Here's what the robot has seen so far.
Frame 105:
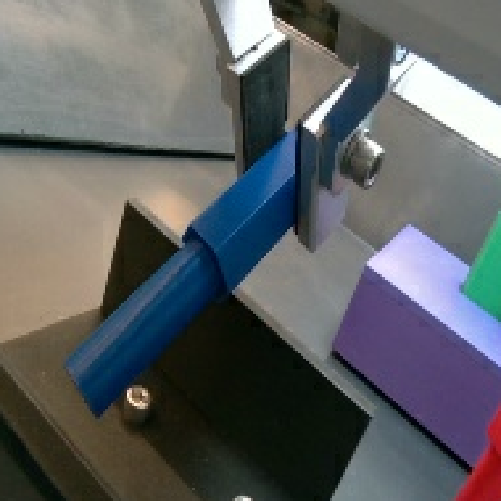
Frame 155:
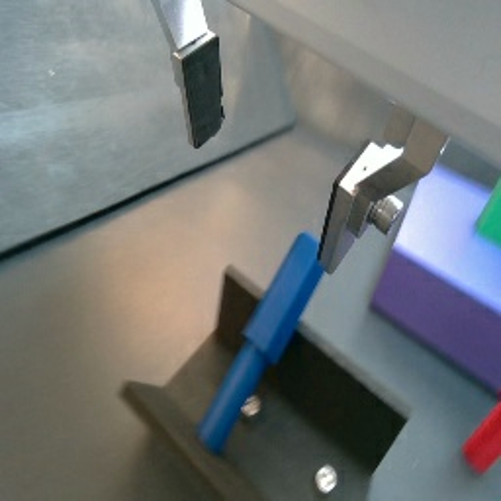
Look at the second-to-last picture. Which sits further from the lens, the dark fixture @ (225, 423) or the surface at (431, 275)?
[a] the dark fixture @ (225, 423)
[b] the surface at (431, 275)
b
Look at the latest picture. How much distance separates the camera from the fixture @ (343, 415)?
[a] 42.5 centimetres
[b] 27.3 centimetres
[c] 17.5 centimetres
c
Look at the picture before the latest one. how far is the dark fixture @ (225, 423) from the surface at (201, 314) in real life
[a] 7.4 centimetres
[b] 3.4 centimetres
b
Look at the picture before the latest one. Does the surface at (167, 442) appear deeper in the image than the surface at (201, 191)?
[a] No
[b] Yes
a
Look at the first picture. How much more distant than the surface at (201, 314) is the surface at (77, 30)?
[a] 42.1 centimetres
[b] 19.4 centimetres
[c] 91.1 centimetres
b
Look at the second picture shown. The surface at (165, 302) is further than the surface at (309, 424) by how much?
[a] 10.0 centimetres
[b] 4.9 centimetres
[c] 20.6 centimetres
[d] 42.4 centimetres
b
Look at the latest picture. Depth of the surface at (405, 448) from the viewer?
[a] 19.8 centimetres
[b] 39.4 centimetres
a
